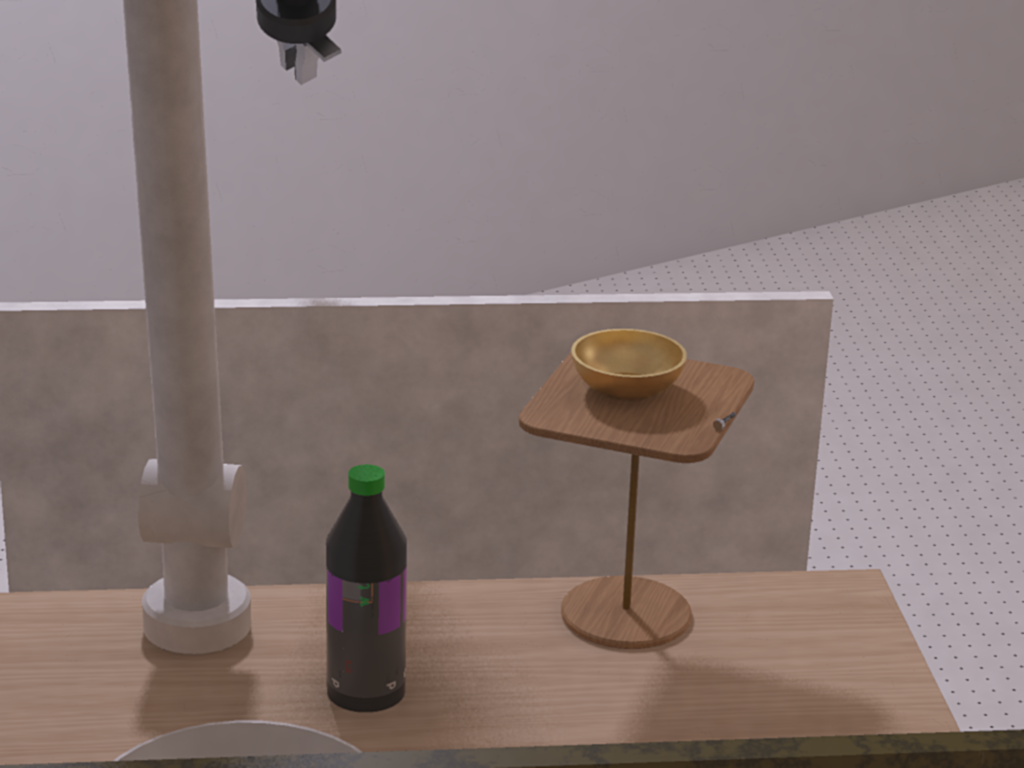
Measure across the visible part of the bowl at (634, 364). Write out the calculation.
Physical size ≈ 9.5 cm
Edge pixels: (574, 364), (684, 364)
Apparent size = 684 - 574 = 110 px
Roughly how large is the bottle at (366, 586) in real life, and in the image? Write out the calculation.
Physical size ≈ 21.8 cm
Edge pixels: (366, 464), (366, 712)
Apparent size = 712 - 464 = 248 px
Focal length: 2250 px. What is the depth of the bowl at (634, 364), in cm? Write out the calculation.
Depth = focal length × physical size / apparent size = 2250 × 9.5 / 110 = 194.3 cm
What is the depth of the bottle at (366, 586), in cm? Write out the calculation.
Depth = focal length × physical size / apparent size = 2250 × 21.8 / 248 = 197.8 cm
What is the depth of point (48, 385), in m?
2.30
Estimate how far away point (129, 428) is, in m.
2.33
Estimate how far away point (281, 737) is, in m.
1.80
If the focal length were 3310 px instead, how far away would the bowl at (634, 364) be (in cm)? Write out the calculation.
Depth = focal length × physical size / apparent size = 3310 × 9.5 / 110 = 285.9 cm
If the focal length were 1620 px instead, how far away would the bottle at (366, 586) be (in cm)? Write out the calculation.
Depth = focal length × physical size / apparent size = 1620 × 21.8 / 248 = 142.4 cm
